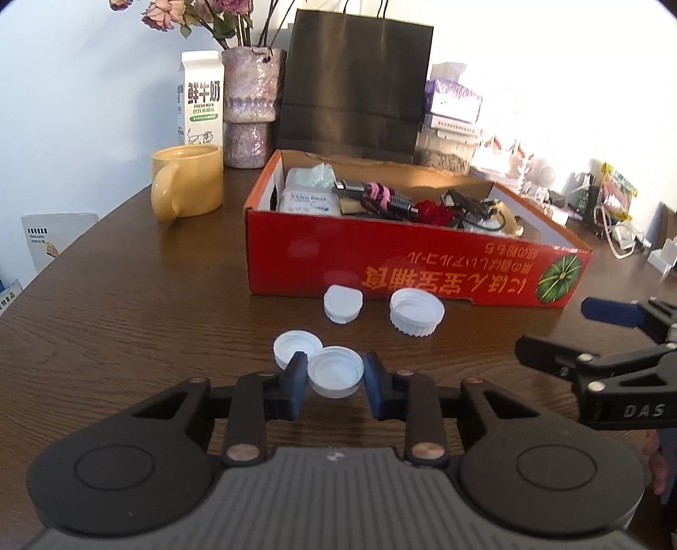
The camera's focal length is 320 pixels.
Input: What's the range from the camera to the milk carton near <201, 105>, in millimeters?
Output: Somewhere near 437 mm.
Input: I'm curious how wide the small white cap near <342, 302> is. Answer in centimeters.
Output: About 2.7 cm across.
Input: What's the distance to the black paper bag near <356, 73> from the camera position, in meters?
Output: The depth is 0.472 m.
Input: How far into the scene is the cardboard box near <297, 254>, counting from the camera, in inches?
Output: Depth: 8.7 in.
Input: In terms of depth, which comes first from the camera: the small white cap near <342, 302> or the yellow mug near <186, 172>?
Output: the small white cap
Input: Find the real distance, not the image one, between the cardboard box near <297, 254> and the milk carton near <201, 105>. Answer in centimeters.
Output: That's roughly 40.5 cm.
